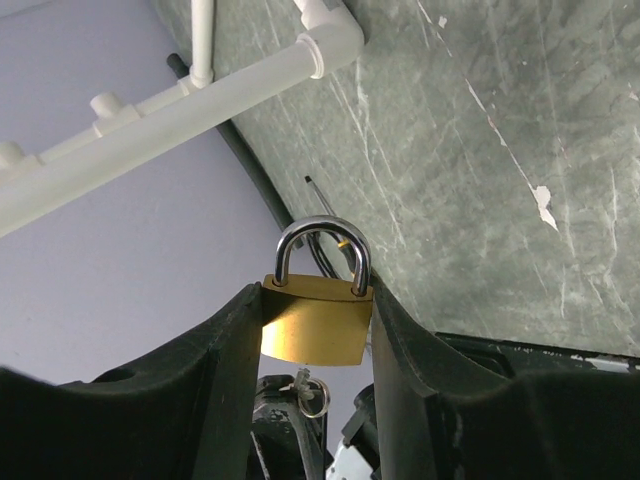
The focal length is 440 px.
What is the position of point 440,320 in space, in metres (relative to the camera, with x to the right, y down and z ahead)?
(0.139, 0.093, 0.495)

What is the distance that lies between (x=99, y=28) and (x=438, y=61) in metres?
0.678

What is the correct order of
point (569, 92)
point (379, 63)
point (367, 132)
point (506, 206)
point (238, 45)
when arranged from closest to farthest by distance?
1. point (569, 92)
2. point (506, 206)
3. point (379, 63)
4. point (367, 132)
5. point (238, 45)

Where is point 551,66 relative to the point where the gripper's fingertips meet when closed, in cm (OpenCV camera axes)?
(12.2, -10.9, 7.2)

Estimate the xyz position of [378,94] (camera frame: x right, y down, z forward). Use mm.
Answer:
(48, -120, 355)

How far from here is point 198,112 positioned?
0.286 metres

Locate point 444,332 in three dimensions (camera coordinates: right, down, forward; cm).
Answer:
(14.6, 10.8, 50.4)

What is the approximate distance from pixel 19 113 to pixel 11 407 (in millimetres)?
812

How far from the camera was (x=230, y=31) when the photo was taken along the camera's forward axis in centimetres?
52.6

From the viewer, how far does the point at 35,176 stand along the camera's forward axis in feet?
0.841

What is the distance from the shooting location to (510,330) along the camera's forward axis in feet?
1.272

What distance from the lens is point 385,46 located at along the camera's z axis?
31.7 cm

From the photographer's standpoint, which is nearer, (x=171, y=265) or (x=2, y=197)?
(x=2, y=197)

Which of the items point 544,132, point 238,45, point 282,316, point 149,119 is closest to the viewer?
point 282,316

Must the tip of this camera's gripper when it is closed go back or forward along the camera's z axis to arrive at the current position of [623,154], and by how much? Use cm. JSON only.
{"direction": "forward", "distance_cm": 6.5}

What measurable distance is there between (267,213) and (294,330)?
0.630 m

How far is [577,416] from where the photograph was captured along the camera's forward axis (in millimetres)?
30

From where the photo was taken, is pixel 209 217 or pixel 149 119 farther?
pixel 209 217

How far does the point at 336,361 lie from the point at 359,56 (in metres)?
0.279

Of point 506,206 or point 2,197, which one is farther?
point 506,206

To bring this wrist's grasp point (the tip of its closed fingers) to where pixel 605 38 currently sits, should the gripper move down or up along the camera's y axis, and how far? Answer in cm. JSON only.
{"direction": "up", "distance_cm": 11.1}

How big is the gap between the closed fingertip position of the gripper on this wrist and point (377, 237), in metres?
0.366

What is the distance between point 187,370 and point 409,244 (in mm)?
400

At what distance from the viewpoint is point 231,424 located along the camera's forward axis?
0.306 ft

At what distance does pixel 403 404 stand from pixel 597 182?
22.6cm

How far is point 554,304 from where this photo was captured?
32.1cm

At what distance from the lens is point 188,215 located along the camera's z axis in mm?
727
